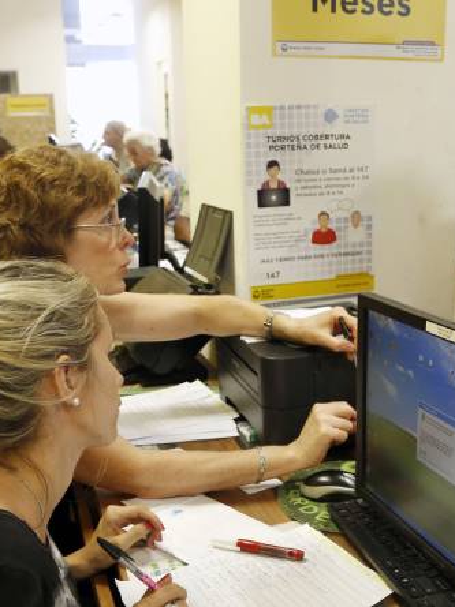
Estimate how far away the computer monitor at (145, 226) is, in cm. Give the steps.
Opposite edges: (139, 188), (145, 267)
True span across the view ≈ 26.5 cm
Span in the image = √((145 - 139)² + (267 - 188)²) = 79 px
Focal length ≈ 740 px
Distance = focal length × true span / span in the image = 740 × 26.5 / 79 = 248.2 cm
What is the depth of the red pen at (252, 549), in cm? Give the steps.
Opposite edges: (212, 541), (305, 555)
True span across the view ≈ 14.1 cm
Span in the image = √((305 - 212)² + (555 - 541)²) = 94 px
Distance = focal length × true span / span in the image = 740 × 14.1 / 94 = 111.0 cm
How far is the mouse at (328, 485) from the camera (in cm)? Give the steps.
Opposite edges: (299, 487), (355, 483)
True span across the view ≈ 10.0 cm
Span in the image = √((355 - 299)² + (487 - 483)²) = 56 px
Distance = focal length × true span / span in the image = 740 × 10.0 / 56 = 132.1 cm
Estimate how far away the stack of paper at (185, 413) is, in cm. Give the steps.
Opposite edges: (118, 428), (238, 415)
True span across the view ≈ 26.8 cm
Span in the image = √((238 - 118)² + (428 - 415)²) = 121 px
Distance = focal length × true span / span in the image = 740 × 26.8 / 121 = 163.9 cm
